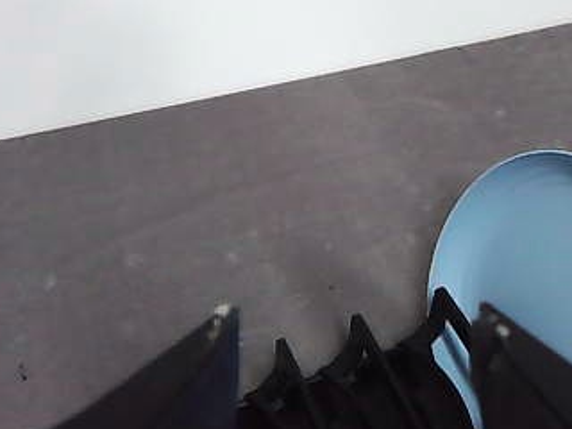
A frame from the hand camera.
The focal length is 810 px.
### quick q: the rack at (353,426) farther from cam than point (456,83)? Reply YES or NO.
NO

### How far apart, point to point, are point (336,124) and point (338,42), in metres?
roughly 0.108 metres

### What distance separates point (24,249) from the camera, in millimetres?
roughly 712 millimetres

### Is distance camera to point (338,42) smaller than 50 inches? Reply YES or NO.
YES

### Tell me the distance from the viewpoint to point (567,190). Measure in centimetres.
roughly 52.4 centimetres

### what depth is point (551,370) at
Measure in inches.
roughly 4.1 inches

